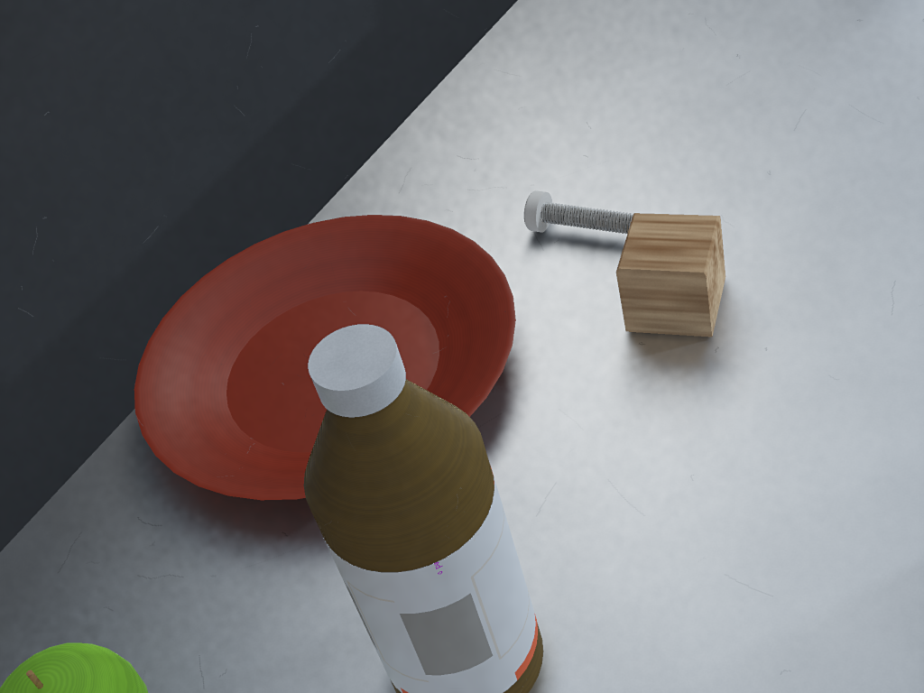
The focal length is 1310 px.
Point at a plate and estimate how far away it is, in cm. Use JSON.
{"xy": [269, 320], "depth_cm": 73.0}
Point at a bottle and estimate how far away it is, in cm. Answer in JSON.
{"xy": [417, 525], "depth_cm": 44.3}
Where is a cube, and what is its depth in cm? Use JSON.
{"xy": [671, 273], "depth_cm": 63.3}
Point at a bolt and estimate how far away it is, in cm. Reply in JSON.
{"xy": [571, 216], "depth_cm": 72.3}
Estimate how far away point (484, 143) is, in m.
0.812
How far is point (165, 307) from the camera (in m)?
0.968
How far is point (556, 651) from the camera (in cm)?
55.0
